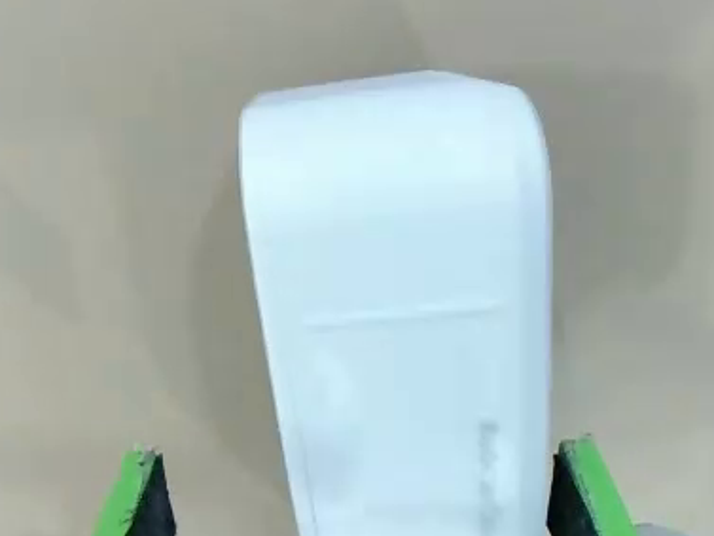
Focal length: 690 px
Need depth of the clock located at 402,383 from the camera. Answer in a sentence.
Relative to the camera, the clock located at 402,383 sits at a depth of 11.0cm.
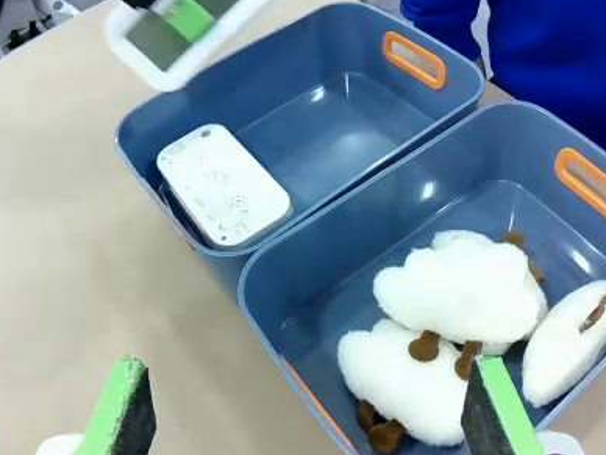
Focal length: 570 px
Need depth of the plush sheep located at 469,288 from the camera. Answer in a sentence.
Relative to the camera, the plush sheep located at 469,288 sits at a depth of 34.1cm.
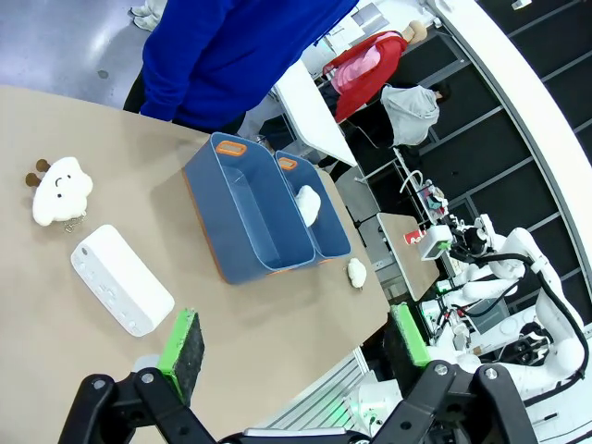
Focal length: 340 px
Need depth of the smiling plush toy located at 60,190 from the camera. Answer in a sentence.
Relative to the camera, the smiling plush toy located at 60,190 sits at a depth of 34.2cm.
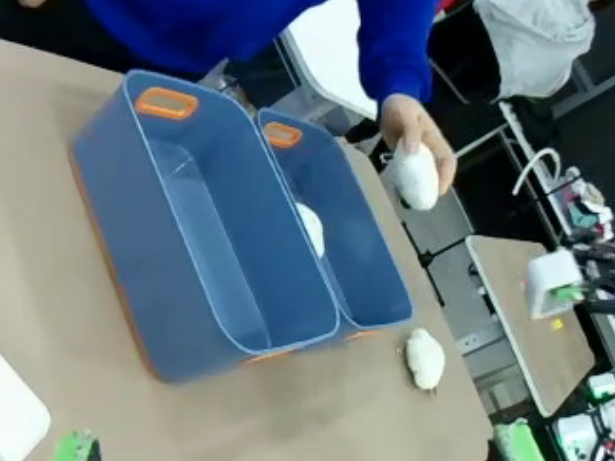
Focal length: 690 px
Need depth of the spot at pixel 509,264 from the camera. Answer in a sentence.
Relative to the camera, the spot at pixel 509,264 sits at a depth of 231.6cm.
